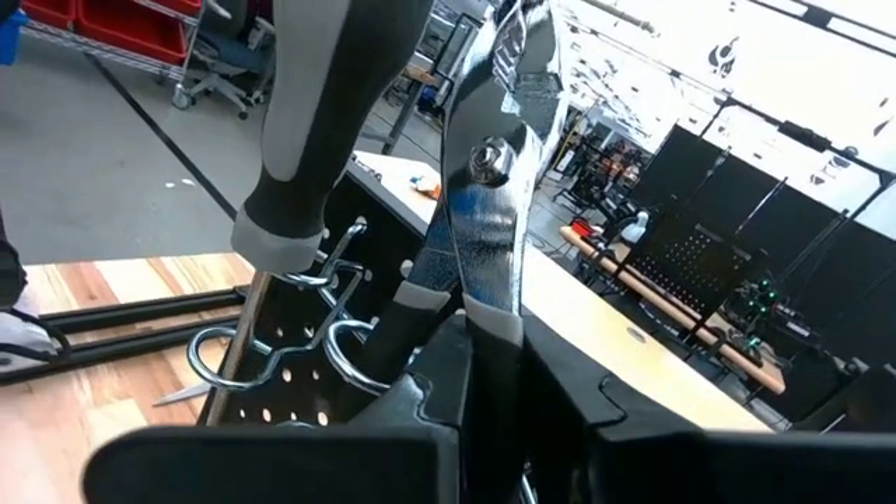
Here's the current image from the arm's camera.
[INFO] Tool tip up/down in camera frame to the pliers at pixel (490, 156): up
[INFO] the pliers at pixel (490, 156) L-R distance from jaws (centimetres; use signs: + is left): +0.2
